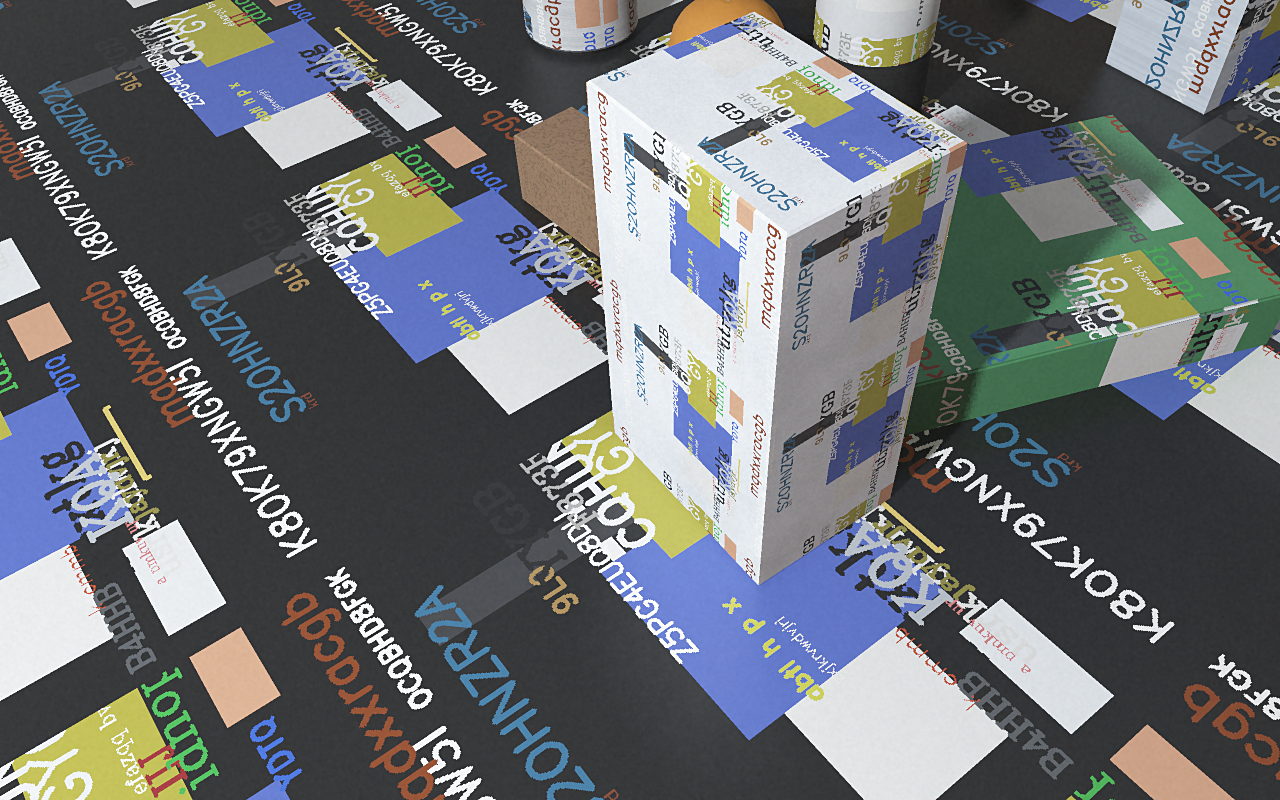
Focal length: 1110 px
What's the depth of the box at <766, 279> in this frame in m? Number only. 0.294
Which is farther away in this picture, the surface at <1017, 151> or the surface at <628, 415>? surface at <1017, 151>
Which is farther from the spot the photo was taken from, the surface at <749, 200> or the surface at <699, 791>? surface at <699, 791>
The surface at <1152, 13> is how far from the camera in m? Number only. 0.574
